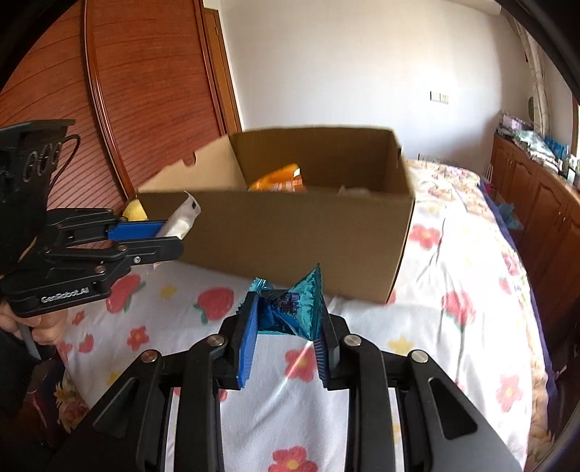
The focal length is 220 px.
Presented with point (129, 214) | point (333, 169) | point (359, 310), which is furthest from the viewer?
point (129, 214)

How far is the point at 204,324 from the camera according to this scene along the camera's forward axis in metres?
0.204

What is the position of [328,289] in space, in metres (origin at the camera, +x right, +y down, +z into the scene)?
(0.041, 0.042, 0.204)

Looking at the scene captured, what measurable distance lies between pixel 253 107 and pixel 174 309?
205.9 centimetres

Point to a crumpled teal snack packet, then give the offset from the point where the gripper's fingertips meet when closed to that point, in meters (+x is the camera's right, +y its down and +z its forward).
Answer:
(293, 305), offset (0.003, -0.010, -0.035)

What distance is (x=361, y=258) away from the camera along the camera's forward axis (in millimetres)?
163

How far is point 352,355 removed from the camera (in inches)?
2.65

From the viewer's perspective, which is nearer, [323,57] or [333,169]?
[333,169]

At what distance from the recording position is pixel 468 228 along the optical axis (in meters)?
0.246

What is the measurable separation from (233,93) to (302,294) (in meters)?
2.143

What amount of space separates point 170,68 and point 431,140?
1828mm

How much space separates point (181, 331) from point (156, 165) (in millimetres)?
818

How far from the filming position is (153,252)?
119 millimetres

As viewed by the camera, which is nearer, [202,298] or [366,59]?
[202,298]

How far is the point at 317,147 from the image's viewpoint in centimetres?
32.3

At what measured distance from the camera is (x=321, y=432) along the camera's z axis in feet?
0.380

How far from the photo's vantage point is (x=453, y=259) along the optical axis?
21.2cm

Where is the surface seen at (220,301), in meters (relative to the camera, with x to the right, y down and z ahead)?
(-0.068, 0.061, 0.224)
